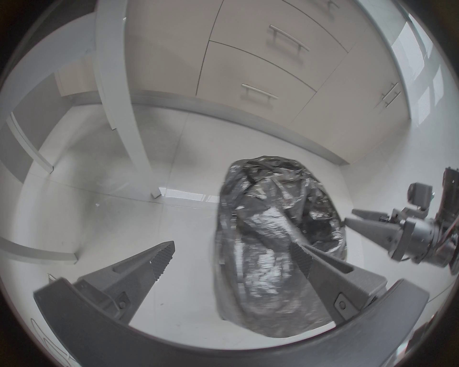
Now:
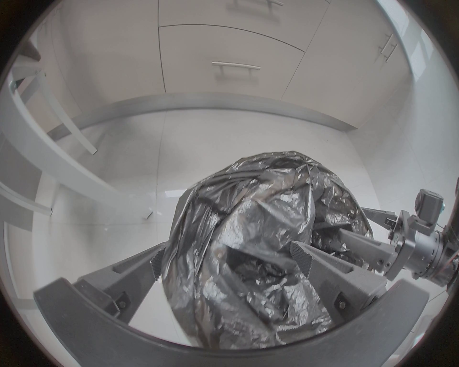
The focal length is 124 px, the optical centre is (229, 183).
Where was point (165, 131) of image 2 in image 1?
[185, 129]
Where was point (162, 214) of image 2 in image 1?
[170, 198]
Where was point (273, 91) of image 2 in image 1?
[283, 119]
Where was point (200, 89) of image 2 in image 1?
[225, 102]
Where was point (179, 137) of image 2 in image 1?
[197, 137]
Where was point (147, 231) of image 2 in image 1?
[153, 210]
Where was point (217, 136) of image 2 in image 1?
[229, 145]
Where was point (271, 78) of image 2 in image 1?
[284, 108]
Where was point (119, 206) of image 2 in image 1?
[130, 182]
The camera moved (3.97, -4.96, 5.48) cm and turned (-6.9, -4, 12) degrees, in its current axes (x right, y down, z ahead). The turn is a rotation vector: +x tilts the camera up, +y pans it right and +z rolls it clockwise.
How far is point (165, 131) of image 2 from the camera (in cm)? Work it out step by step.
Same point in image 1: (185, 129)
Lens distortion: too large to triangulate
Depth by eye ≈ 41.7 cm
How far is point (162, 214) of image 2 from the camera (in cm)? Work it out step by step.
Same point in image 1: (170, 198)
Lens distortion: too large to triangulate
Depth by eye ≈ 30.3 cm
